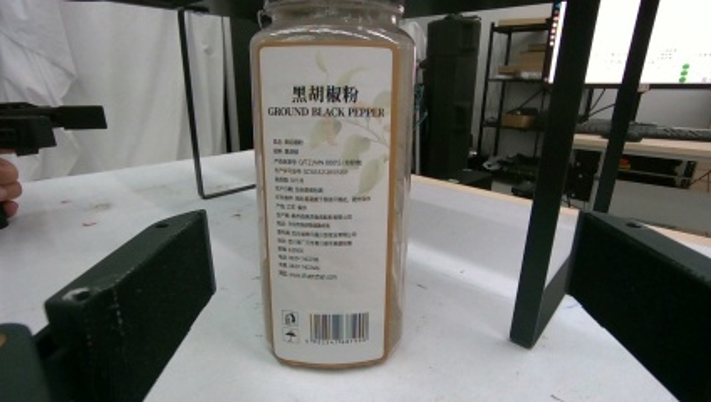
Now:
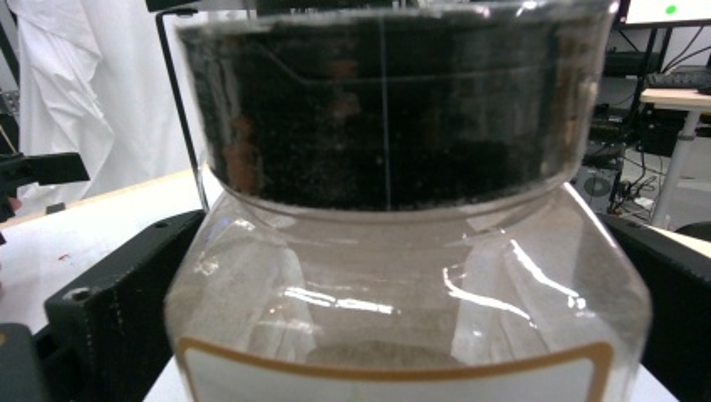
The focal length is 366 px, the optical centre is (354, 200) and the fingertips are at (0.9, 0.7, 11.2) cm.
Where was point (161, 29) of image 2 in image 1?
[182, 26]
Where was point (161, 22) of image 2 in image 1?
[183, 18]
